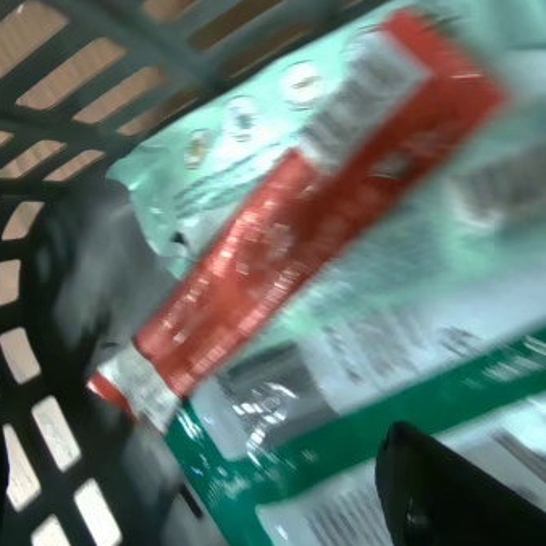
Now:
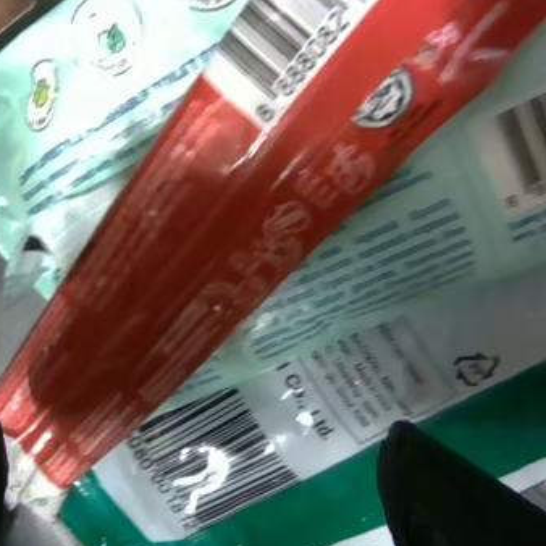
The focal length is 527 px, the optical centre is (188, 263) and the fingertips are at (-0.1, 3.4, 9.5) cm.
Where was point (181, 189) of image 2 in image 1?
[273, 207]
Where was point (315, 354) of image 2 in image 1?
[351, 324]
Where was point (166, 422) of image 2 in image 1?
[245, 366]
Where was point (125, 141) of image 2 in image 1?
[242, 178]
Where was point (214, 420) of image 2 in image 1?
[277, 365]
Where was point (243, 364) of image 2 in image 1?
[303, 322]
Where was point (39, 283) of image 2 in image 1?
[173, 266]
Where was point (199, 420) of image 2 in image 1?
[267, 365]
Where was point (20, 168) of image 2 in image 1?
[174, 191]
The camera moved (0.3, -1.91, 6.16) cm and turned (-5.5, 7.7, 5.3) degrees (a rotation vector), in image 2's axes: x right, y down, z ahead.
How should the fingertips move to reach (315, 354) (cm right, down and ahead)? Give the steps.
In image 1: (351, 324)
Lens distortion: small
With the camera's turn undone = (351, 324) rotated by (5.5, -7.7, -5.3) degrees = (278, 260)
Shift in y = 260 − 354 = -94 px
Pixels from centre = 260 − 263 = -3 px
Depth = (focal length × move down − pixels from centre × move ahead) / shift = (527 × (-1.91) − (-3) × 6.16) / (-94) = (-1006.57 − (-18.48)) / (-94) = -988.09 / (-94) = 10.5 cm
Right of the camera = (x − centre x) × depth / focal length = (315 − 188) × 10.5 / 527 = 2.5 cm
Down from the camera = (y − centre y) × depth / focal length = (354 − 263) × 10.5 / 527 = 1.8 cm
From the fingertips = (right, down, depth) − fingertips = (2.5, 1.8, 10.5) − (-0.1, 3.4, 9.5) = (2.6, -1.6, 1.0) cm
If I closed now, would that point be between the fingertips? no
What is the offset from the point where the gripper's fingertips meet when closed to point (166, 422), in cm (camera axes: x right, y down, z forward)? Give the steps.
In image 1: (245, 366)
Lens distortion: small
With the camera's turn undone = (245, 366) rotated by (5.5, -7.7, -5.3) degrees = (180, 311)
Shift in y = 311 − 422 = -111 px
Pixels from centre = 311 − 263 = 48 px
Depth = (focal length × move down − pixels from centre × move ahead) / shift = (527 × (-1.91) − 48 × 6.16) / (-111) = (-1006.57 − 295.68) / (-111) = -1302.25 / (-111) = 11.7 cm
Right of the camera = (x − centre x) × depth / focal length = (166 − 188) × 11.7 / 527 = -0.5 cm
Down from the camera = (y − centre y) × depth / focal length = (422 − 263) × 11.7 / 527 = 3.5 cm
From the fingertips = (right, down, depth) − fingertips = (-0.5, 3.5, 11.7) − (-0.1, 3.4, 9.5) = (-0.4, 0.1, 2.2) cm
If I closed now, would that point be between the fingertips? no
